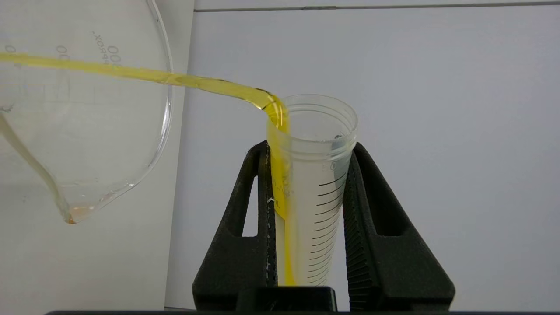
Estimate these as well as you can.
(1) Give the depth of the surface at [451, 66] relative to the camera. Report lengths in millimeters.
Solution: Maybe 355 mm.
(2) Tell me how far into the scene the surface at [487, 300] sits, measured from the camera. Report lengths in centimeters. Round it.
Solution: Roughly 32 cm.
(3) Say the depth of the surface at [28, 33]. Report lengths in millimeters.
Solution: Roughly 167 mm.
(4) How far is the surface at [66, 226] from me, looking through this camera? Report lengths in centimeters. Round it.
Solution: Its depth is about 20 cm.
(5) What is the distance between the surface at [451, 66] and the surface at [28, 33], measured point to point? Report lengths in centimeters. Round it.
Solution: My estimate is 41 cm.
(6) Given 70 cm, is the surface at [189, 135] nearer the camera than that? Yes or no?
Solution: yes
